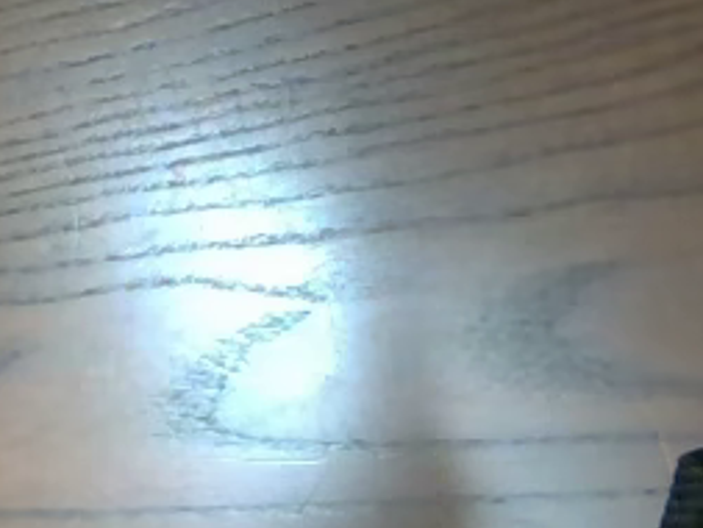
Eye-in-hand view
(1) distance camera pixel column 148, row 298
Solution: 24.0 centimeters.
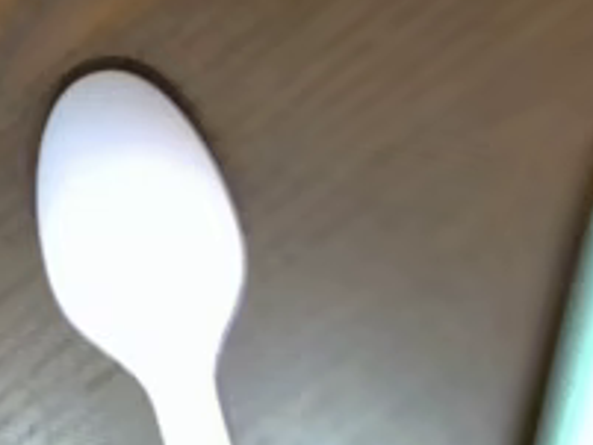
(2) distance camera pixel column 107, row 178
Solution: 15.6 centimeters.
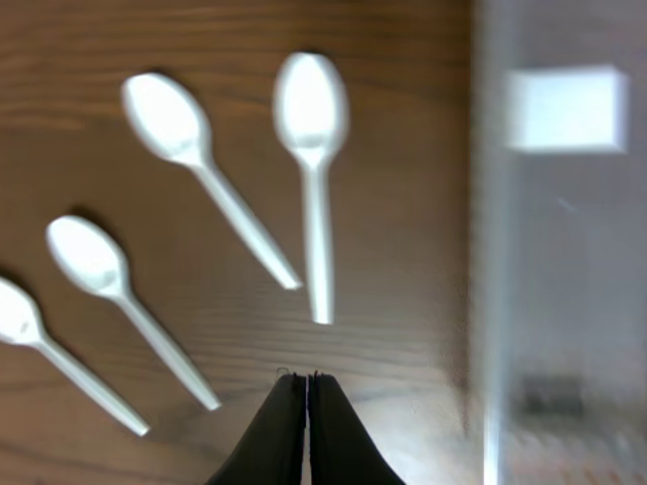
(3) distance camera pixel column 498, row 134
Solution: 26.7 centimeters.
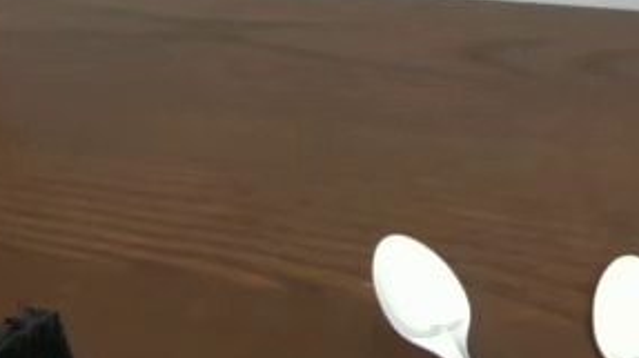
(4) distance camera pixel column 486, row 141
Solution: 42.9 centimeters.
